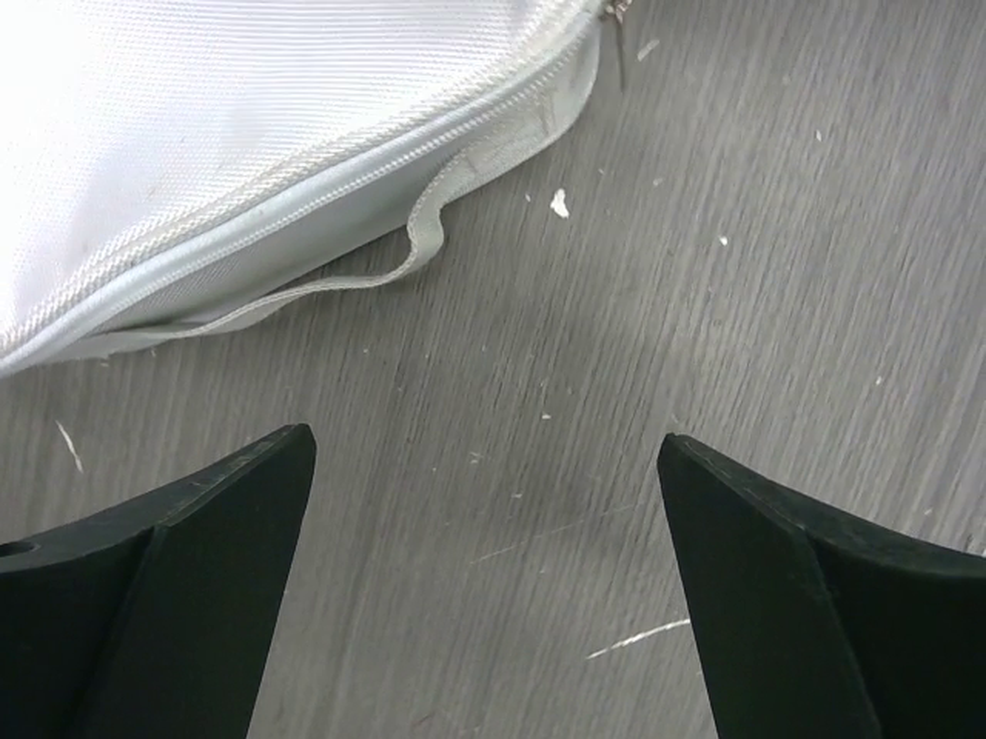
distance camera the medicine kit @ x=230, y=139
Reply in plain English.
Somewhere near 150 millimeters.
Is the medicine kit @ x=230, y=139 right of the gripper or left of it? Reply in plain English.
Left, judging by the image.
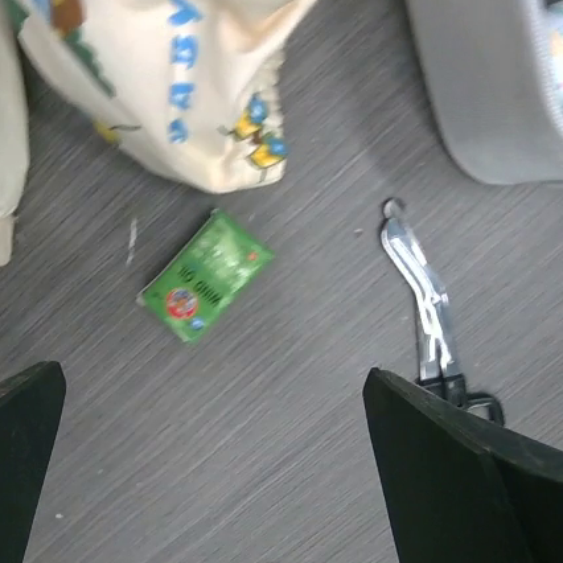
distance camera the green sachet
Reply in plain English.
Somewhere near 245 millimeters.
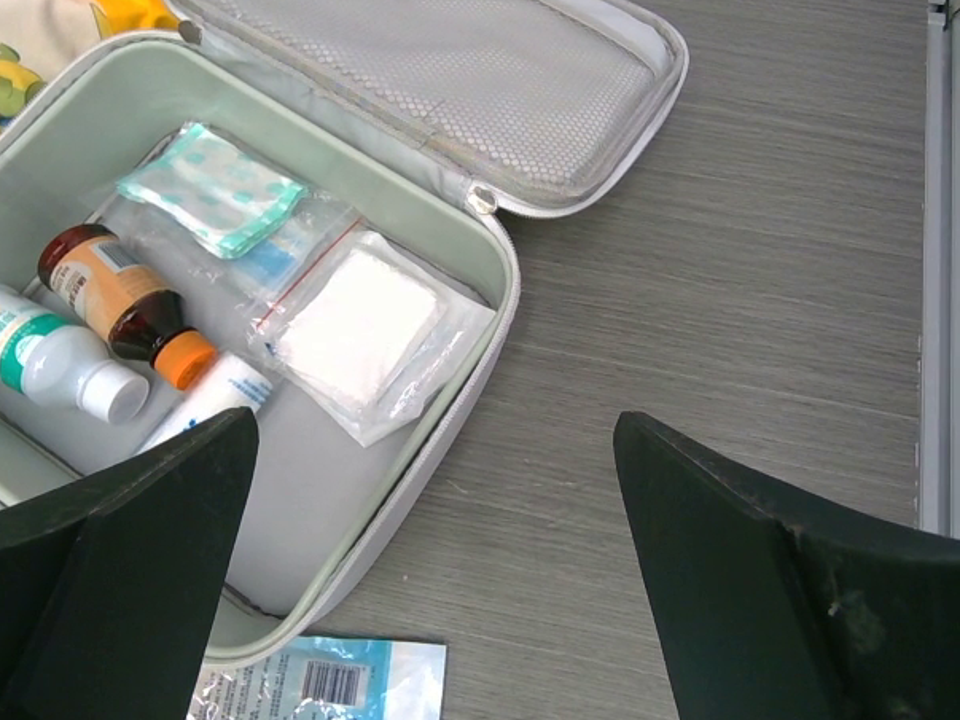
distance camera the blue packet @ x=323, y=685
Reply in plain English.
Somewhere near 299 millimeters.
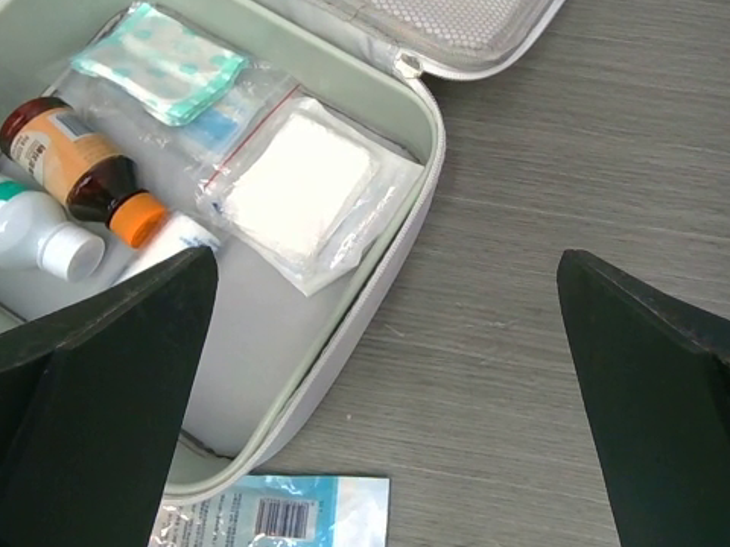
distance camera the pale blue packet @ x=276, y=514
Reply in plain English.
Somewhere near 306 millimeters.
